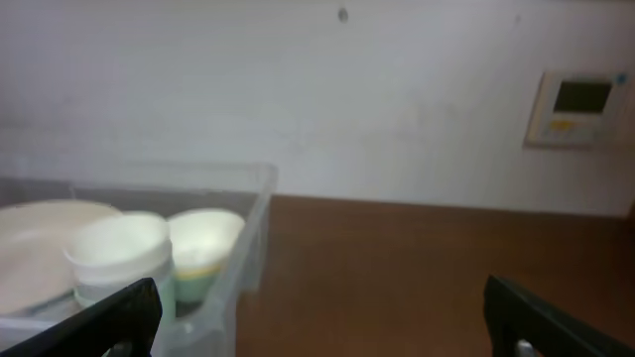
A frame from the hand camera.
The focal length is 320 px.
> Lateral offset direction of the cup at (205, 228) relative to the TCP: left or right? Reply in plain English.
left
> How far is it, along the gripper's heading, from the fingertips to the cup at (205, 228), in inches? Reply in plain English.
10.9 inches along the approach axis.
